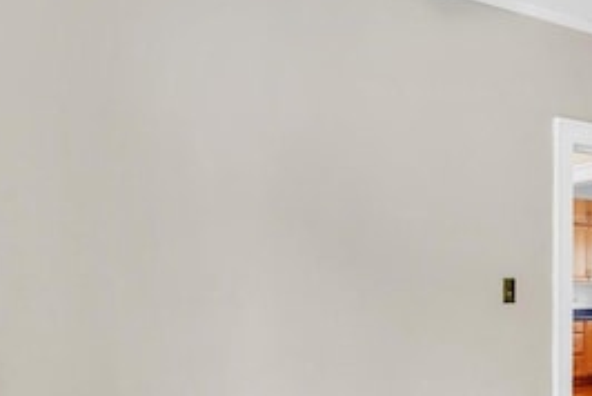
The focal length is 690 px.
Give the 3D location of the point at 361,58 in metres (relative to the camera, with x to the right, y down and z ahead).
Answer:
(0.28, -0.56, 2.91)

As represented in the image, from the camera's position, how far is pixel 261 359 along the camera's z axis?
2.61 m

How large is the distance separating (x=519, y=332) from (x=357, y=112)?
1.24 metres

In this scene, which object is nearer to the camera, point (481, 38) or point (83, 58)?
point (83, 58)

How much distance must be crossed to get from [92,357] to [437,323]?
1326 mm

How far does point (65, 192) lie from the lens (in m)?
2.50

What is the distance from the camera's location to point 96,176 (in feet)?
8.32

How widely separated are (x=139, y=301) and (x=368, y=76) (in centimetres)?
125

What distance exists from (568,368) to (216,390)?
165cm

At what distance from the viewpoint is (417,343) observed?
284 centimetres

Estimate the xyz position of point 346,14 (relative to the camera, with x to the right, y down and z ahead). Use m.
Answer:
(0.22, -0.73, 2.92)

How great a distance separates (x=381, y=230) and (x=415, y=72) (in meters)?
0.70

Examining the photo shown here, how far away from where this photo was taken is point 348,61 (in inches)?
114

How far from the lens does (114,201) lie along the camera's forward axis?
8.34 feet

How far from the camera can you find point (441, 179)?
298 centimetres

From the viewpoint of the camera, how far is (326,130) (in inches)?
111

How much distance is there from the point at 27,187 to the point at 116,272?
14.4 inches

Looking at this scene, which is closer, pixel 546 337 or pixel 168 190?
pixel 168 190

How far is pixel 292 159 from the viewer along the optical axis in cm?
276

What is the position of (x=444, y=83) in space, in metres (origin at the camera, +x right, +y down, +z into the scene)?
(0.66, -0.50, 3.04)

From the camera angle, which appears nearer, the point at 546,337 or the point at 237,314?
the point at 237,314
